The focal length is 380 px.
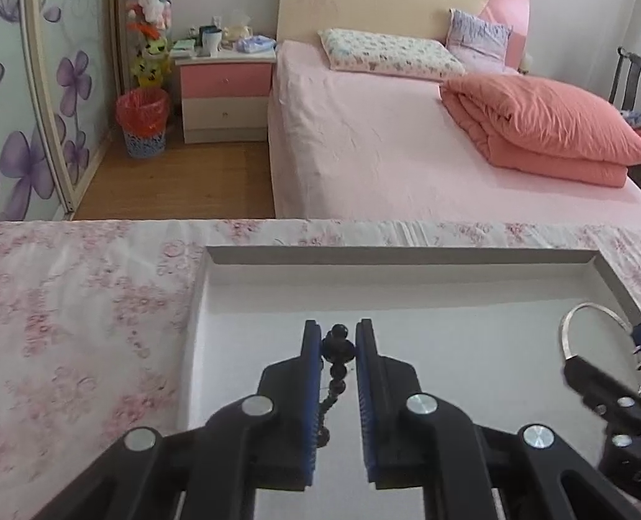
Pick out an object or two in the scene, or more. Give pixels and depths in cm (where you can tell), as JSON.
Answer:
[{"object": "floral cloth", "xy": [30, 331], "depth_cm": 20.2}, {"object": "white shallow tray", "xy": [464, 263], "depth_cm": 26.5}, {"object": "pink bed", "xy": [402, 133], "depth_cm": 114.6}, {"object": "black bead bracelet", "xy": [337, 362]}, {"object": "nightstand", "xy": [225, 95], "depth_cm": 165.3}, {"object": "red bin", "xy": [145, 123], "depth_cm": 155.4}]

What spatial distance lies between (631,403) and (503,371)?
10.9 cm

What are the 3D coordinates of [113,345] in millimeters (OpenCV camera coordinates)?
(-130, 55, 210)

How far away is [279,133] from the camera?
1.329 m

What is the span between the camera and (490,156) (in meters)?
1.085

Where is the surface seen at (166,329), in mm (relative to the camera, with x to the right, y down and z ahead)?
(-97, 44, 225)

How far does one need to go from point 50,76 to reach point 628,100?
3191 millimetres

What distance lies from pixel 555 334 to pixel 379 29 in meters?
1.989

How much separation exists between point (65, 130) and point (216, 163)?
0.728m

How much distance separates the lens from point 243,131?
1.797 meters

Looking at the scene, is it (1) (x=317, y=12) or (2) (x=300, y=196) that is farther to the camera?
(1) (x=317, y=12)

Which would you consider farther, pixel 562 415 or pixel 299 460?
pixel 562 415

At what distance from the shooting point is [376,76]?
59.46 inches

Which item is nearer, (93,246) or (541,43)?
(93,246)

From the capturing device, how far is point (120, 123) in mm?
1547

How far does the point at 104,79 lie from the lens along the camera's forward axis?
5.130ft

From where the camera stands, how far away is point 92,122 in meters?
1.495

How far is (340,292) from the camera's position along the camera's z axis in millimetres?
254
